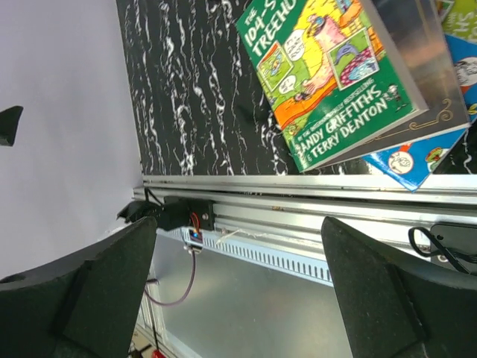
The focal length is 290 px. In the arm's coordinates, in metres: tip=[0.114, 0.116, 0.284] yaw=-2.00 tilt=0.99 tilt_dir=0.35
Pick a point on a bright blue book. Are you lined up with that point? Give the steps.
Bright blue book: pixel (410, 163)
Where the gripper would land if lowered vertically: (395, 167)
Offset right in the image ≈ 0.013 m
Offset up in the image ≈ 0.005 m
Image right, in the arm's axes = (cos(yaw), sin(yaw)) = (cos(-2.00), sin(-2.00)) = (-0.416, -0.909)
Image up, in the arm's axes = (-sin(yaw), cos(yaw)) = (0.909, -0.416)
Move = offset right * image right + offset up * image up = 0.013 * (-0.416, -0.909) + 0.005 * (0.909, -0.416) = (-0.001, -0.014) m
Goal = tip + move = (0.114, 0.116) + (-0.001, -0.014) = (0.113, 0.102) m
Length of the move = sqrt((-0.001)^2 + (-0.014)^2) = 0.014 m
Lined up (within 0.02 m)? 0.014 < 0.02, so yes
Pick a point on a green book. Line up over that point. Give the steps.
Green book: pixel (338, 85)
Where the gripper would land if lowered vertically: (395, 167)
Offset right in the image ≈ -0.039 m
Offset up in the image ≈ 0.077 m
Image right, in the arm's axes = (cos(yaw), sin(yaw)) = (cos(-2.00), sin(-2.00)) = (-0.416, -0.909)
Image up, in the arm's axes = (-sin(yaw), cos(yaw)) = (0.909, -0.416)
Move = offset right * image right + offset up * image up = -0.039 * (-0.416, -0.909) + 0.077 * (0.909, -0.416) = (0.086, 0.003) m
Goal = tip + move = (0.114, 0.116) + (0.086, 0.003) = (0.200, 0.119) m
Length of the move = sqrt(0.086^2 + 0.003^2) = 0.086 m
Lined up already (within 0.02 m)? 0.086 >= 0.02, so no
